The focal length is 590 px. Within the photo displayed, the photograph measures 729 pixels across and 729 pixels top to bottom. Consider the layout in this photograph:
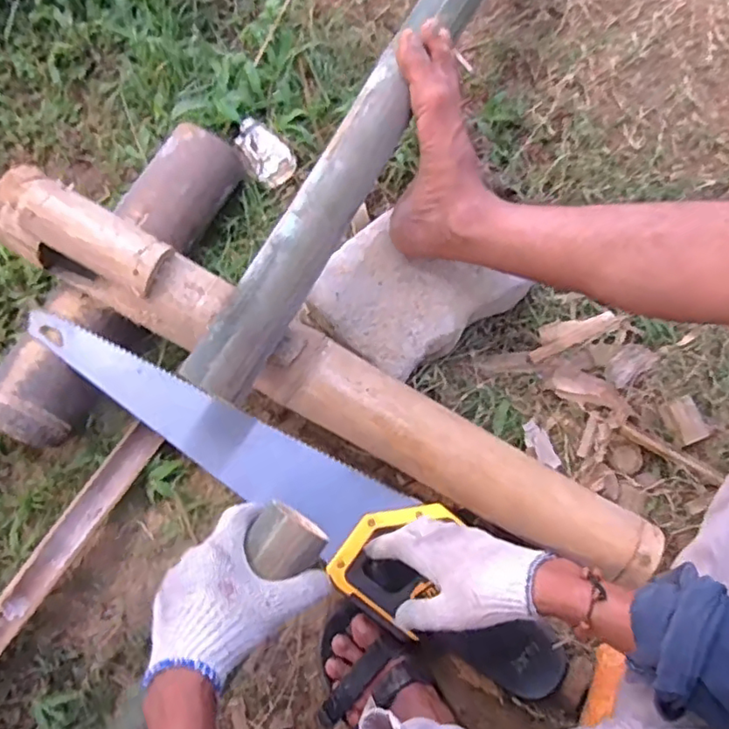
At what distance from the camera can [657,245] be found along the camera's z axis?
511 mm

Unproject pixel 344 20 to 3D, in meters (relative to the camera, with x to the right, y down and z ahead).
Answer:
(-0.028, -0.495, 0.855)

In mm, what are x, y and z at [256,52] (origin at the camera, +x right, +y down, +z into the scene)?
(-156, -450, 859)

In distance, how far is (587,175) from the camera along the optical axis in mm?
792

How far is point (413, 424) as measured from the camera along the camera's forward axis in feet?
2.10

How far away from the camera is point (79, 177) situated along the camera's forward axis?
2.816 ft

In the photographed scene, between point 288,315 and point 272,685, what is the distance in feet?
1.40

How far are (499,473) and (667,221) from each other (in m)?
0.30

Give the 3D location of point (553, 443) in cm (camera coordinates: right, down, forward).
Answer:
(24.4, 10.2, 76.4)

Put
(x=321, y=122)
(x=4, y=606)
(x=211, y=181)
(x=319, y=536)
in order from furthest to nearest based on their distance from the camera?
(x=321, y=122), (x=211, y=181), (x=4, y=606), (x=319, y=536)

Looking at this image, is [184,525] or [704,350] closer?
[184,525]

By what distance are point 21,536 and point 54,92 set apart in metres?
0.63

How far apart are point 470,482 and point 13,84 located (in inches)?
33.77

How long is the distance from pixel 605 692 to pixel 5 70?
1.10 m

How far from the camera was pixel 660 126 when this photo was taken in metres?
0.78

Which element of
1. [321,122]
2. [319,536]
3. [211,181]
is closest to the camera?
[319,536]

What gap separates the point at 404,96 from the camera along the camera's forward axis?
0.63 meters

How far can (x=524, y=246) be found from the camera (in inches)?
23.32

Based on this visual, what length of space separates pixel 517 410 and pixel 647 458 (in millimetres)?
170

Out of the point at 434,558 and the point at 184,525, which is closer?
the point at 434,558

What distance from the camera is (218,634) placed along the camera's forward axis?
44.7 centimetres

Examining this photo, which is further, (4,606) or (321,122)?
(321,122)

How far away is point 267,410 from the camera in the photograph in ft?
2.41
